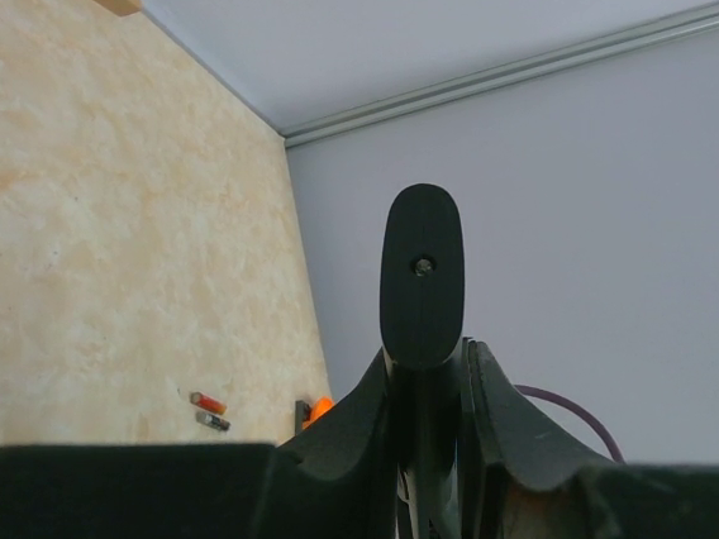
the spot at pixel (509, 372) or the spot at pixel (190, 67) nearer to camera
The spot at pixel (190, 67) is the nearer one.
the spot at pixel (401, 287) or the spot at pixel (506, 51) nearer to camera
The spot at pixel (401, 287) is the nearer one.
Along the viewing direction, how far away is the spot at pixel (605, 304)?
31.8 in or so.
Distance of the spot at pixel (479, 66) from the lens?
It's about 35.1 in away.
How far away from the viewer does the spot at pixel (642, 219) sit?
It's roughly 31.9 in from the lens.
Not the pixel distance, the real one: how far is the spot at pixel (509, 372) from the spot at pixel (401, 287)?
roughly 30.9 in
